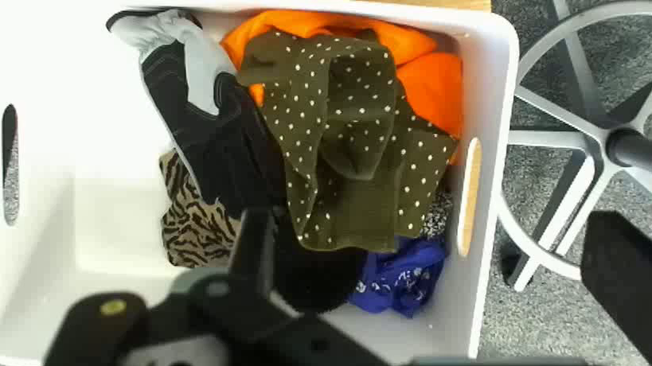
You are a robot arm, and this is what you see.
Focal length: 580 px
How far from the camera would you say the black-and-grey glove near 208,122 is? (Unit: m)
Its depth is about 0.527 meters.

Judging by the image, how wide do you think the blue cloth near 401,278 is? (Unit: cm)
My estimate is 7.1 centimeters.

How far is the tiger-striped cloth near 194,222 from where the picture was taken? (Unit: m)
The camera is 0.556 meters from the tiger-striped cloth near 194,222.

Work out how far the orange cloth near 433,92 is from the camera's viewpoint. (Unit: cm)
Its depth is about 50.7 centimeters.

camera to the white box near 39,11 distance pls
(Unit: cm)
It's roughly 46.3 centimeters from the lens.

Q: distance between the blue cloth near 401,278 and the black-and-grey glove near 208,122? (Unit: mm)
Roughly 227 millimeters in a straight line.

